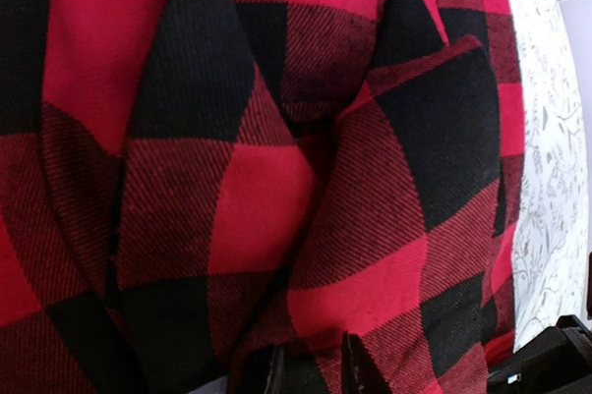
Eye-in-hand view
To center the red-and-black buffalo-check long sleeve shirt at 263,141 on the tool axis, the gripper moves 1.2 cm to the left and 6.1 cm up.
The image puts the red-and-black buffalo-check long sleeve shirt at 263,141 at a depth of 7.9 cm.
